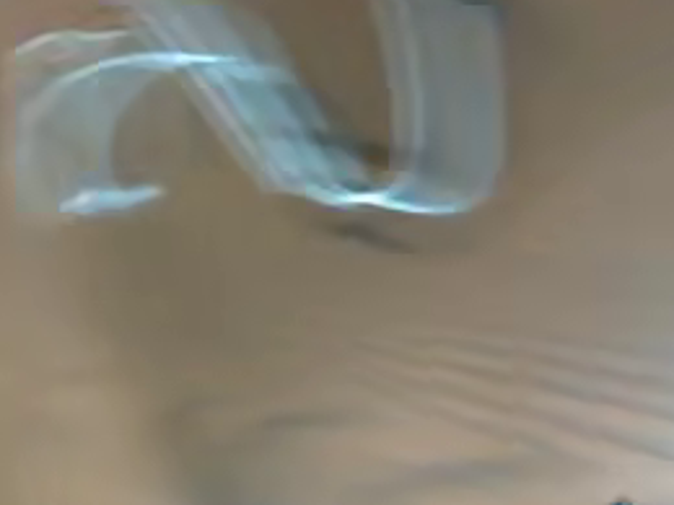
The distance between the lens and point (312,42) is 12.5 inches.
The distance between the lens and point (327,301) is 13.5 inches.
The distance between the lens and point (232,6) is 14.1 inches.
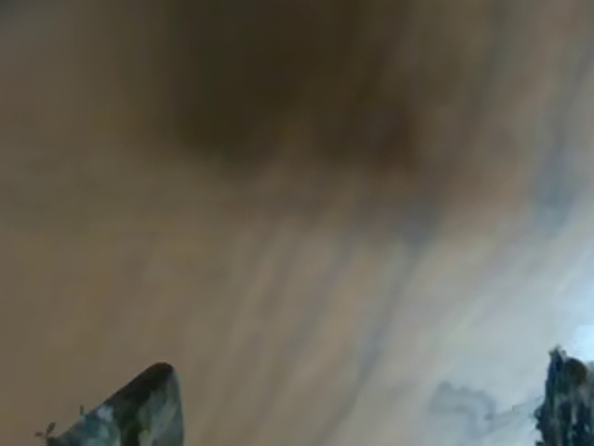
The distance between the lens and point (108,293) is 6.5 inches.
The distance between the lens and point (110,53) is 5.9 inches.
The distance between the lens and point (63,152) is 6.3 inches.
